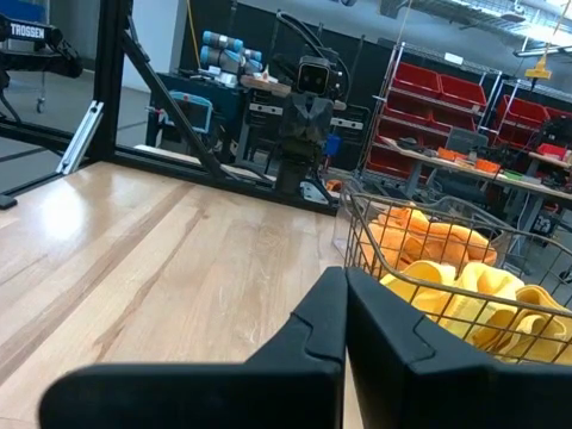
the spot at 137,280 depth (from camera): 16.1 in
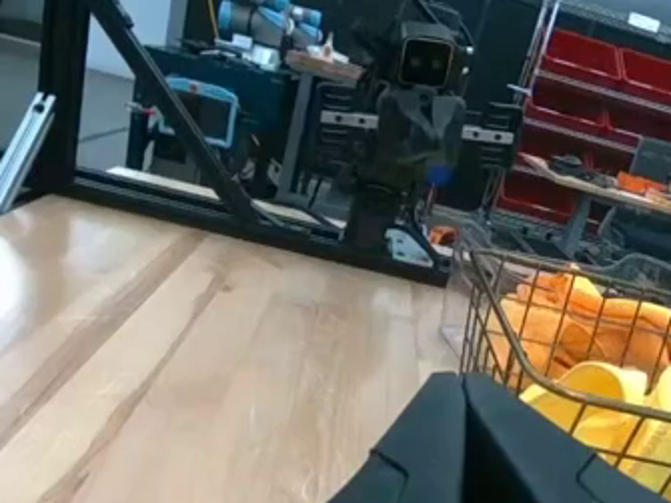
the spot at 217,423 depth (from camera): 15.9 in
